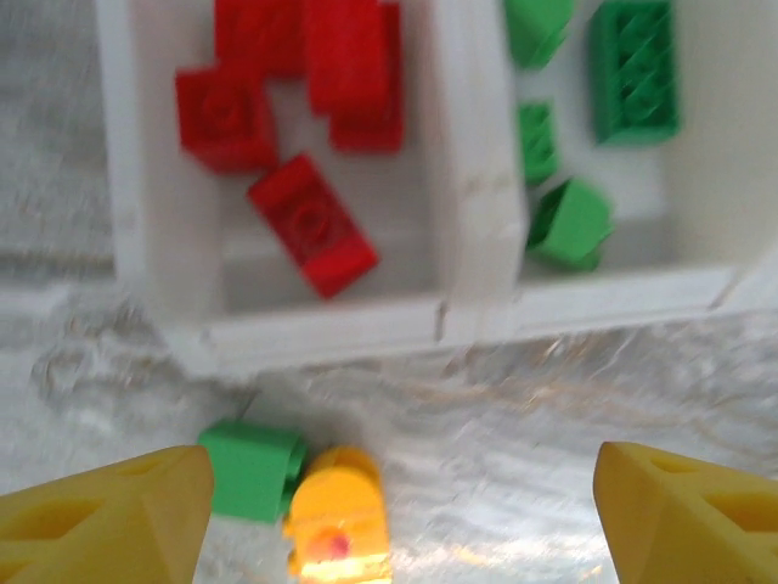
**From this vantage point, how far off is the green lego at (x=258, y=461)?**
194 mm

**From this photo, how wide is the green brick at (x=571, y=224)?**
33 mm

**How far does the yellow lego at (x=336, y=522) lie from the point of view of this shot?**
194 mm

